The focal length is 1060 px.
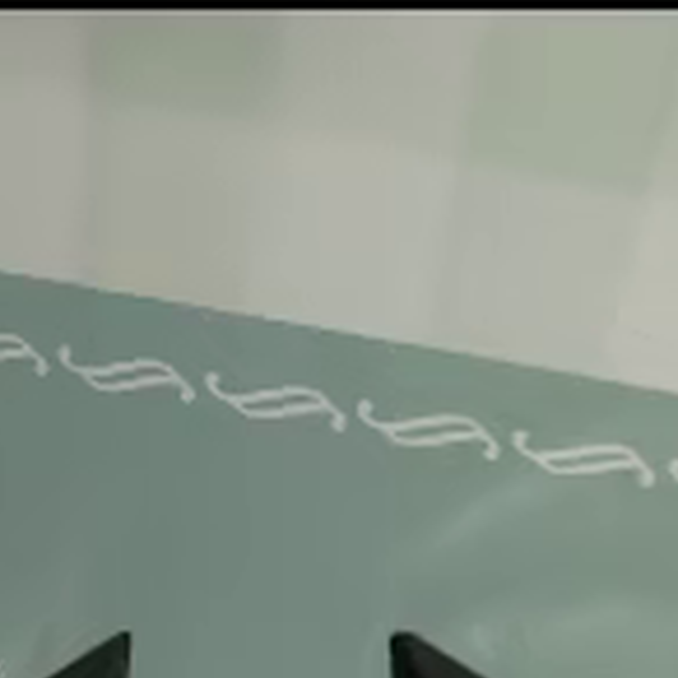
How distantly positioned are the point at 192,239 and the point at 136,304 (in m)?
0.021

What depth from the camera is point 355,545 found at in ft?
0.892

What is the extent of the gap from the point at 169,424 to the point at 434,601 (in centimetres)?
8.3

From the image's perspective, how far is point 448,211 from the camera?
0.250 meters

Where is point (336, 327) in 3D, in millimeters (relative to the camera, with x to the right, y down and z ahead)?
(-1, -3, 259)

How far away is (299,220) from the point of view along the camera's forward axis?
25.3cm

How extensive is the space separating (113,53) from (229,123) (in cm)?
3.0

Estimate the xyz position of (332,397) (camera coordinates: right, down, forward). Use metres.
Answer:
(-0.002, 0.014, 0.263)

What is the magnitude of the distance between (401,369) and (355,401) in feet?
0.046

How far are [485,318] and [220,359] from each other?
0.211 ft

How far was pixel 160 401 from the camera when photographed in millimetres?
265

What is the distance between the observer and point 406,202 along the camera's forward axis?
25.0cm

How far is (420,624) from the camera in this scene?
276 millimetres

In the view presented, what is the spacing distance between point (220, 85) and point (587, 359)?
106 mm

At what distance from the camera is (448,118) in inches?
9.63

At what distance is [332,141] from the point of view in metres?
0.247

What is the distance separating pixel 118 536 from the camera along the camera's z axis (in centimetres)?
27.5

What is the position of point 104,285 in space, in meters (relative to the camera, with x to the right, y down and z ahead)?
(-0.057, -0.013, 0.258)
